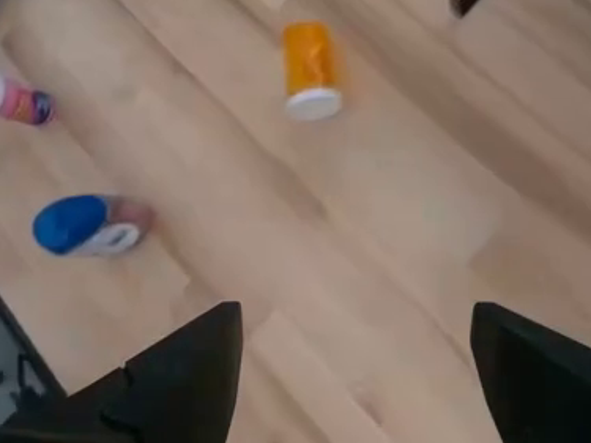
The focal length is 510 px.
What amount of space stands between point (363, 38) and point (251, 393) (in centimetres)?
32.1

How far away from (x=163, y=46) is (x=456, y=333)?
38.1cm

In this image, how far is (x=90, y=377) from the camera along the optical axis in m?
0.526

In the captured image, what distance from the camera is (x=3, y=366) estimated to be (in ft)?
5.684

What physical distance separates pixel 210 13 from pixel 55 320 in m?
0.353

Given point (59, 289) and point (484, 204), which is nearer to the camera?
point (484, 204)

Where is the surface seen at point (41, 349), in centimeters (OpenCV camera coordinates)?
(-27.3, 13.7, 55.4)

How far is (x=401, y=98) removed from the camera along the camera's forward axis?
1.352 feet

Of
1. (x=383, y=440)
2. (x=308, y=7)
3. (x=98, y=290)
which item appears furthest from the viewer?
(x=98, y=290)

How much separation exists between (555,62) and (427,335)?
225mm

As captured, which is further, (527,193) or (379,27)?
(379,27)

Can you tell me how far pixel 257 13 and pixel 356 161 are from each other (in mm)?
169

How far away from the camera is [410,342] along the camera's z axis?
0.400 m

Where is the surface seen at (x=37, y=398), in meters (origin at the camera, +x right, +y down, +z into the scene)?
(-0.266, 0.182, 0.529)

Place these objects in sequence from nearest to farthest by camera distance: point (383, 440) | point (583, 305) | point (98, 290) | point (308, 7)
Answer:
point (583, 305) → point (383, 440) → point (308, 7) → point (98, 290)

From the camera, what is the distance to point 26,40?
584mm

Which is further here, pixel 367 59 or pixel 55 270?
pixel 55 270

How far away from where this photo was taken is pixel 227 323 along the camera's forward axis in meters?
0.093

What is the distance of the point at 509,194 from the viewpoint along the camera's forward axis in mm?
376

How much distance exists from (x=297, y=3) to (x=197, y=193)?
0.192 meters

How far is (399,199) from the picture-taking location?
40.9 centimetres

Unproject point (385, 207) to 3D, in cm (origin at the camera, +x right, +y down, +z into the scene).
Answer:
(7.3, -1.1, 41.3)

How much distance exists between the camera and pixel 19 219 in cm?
57.6
